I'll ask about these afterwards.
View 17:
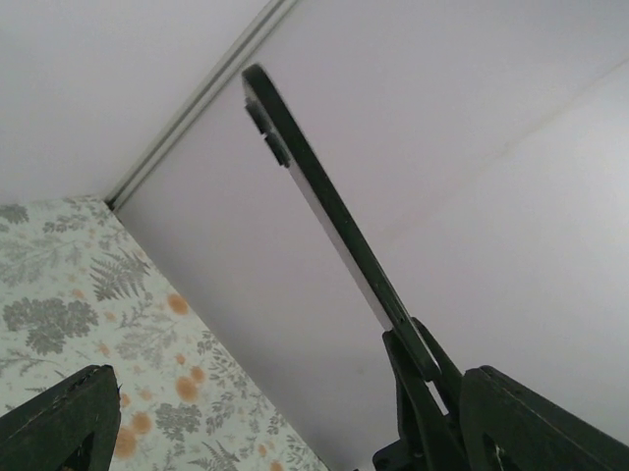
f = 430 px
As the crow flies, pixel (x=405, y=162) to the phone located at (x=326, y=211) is 0.591 m.
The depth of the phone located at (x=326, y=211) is 0.158 m.
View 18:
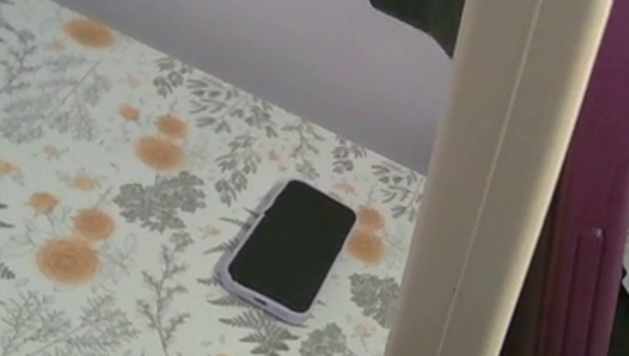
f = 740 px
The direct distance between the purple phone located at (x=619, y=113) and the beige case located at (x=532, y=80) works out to 0.015 m.
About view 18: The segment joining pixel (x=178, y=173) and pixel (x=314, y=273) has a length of 0.147 m.
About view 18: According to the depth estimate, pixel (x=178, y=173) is 0.643 m from the camera.
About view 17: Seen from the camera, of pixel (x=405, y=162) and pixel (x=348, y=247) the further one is pixel (x=405, y=162).
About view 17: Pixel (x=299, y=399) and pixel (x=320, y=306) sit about 0.197 m from each other.
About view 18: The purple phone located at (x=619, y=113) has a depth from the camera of 0.066 m.
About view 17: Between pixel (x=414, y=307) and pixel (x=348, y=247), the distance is 0.630 m.
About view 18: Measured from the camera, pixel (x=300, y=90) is 0.825 m away.
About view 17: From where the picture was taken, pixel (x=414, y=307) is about 0.758 m away.
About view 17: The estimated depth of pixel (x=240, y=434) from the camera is 0.674 m.
